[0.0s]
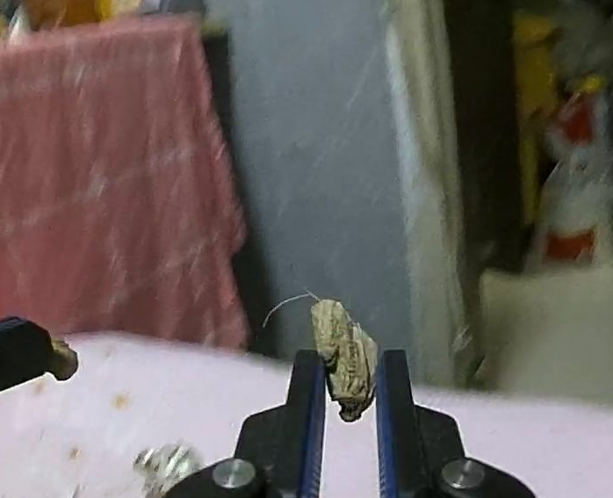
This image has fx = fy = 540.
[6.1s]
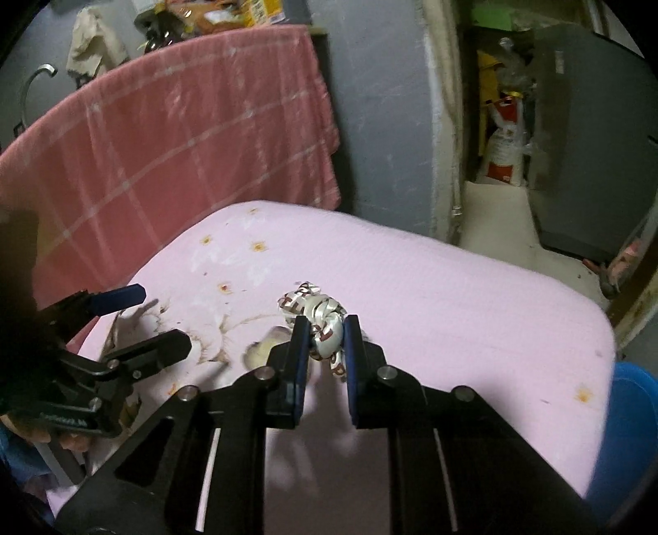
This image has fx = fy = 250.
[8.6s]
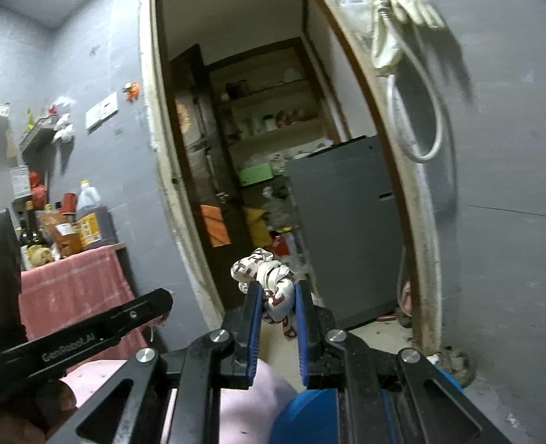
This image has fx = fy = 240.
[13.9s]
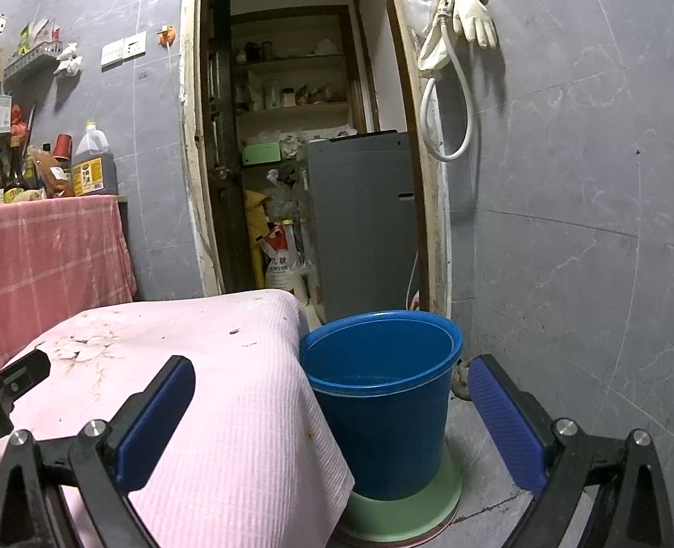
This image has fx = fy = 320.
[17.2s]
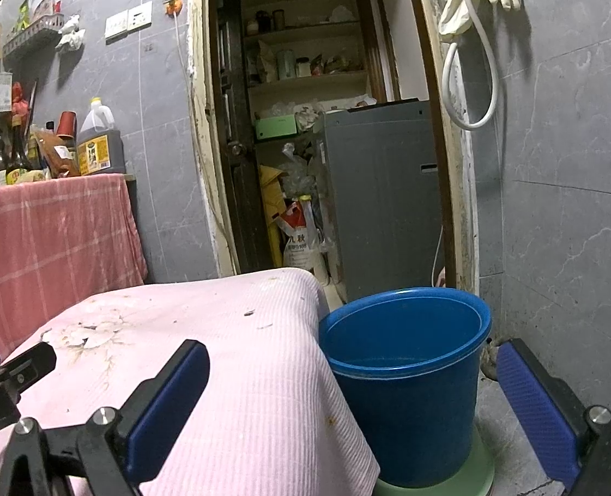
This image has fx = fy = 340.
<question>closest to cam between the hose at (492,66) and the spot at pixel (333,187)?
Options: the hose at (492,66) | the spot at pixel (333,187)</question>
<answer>the hose at (492,66)</answer>
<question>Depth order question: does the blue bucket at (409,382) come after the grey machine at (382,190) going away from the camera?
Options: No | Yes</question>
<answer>No</answer>
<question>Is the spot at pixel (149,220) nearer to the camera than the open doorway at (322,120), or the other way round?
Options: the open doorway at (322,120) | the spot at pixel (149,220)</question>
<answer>the spot at pixel (149,220)</answer>
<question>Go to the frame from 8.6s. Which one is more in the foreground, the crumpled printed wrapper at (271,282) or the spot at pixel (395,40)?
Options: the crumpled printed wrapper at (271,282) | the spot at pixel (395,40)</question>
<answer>the crumpled printed wrapper at (271,282)</answer>
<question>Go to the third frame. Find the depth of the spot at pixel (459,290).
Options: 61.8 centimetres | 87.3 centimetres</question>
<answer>61.8 centimetres</answer>
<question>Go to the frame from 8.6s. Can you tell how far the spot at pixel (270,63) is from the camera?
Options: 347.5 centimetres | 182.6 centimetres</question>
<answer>182.6 centimetres</answer>
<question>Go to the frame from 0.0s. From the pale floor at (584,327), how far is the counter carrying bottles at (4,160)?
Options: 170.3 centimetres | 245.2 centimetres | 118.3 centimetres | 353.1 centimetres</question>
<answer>118.3 centimetres</answer>
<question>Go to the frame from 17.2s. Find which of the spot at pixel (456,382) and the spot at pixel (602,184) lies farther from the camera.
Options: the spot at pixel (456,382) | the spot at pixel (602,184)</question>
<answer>the spot at pixel (602,184)</answer>
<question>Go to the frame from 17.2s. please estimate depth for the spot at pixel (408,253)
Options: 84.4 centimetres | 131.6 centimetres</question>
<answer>131.6 centimetres</answer>
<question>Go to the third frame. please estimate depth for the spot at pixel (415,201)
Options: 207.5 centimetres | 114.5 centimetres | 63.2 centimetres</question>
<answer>63.2 centimetres</answer>
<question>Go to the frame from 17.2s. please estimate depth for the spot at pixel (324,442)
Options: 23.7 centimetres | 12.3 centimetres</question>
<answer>23.7 centimetres</answer>
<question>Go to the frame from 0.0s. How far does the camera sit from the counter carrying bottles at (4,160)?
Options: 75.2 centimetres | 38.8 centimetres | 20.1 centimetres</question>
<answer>38.8 centimetres</answer>
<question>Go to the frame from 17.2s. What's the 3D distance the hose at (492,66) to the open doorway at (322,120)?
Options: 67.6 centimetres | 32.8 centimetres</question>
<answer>67.6 centimetres</answer>
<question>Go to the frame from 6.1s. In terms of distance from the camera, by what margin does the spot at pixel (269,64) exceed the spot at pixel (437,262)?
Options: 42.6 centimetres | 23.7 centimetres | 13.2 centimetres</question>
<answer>13.2 centimetres</answer>
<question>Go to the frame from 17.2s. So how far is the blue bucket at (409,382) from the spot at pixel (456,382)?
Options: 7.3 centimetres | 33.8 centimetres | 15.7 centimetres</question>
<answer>7.3 centimetres</answer>
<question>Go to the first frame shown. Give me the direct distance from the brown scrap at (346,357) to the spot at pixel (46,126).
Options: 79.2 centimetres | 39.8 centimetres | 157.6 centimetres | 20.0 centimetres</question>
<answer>39.8 centimetres</answer>
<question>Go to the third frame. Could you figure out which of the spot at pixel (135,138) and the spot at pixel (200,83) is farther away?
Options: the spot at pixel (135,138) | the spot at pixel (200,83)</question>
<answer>the spot at pixel (200,83)</answer>
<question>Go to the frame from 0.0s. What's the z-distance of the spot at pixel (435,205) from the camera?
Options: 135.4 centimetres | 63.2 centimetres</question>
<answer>63.2 centimetres</answer>
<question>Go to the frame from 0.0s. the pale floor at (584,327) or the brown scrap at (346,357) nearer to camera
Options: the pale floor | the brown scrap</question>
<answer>the brown scrap</answer>
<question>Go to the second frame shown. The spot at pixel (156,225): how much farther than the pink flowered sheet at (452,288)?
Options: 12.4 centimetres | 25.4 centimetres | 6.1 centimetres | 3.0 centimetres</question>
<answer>12.4 centimetres</answer>
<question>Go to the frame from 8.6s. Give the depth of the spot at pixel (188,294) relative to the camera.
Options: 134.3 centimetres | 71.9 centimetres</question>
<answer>71.9 centimetres</answer>
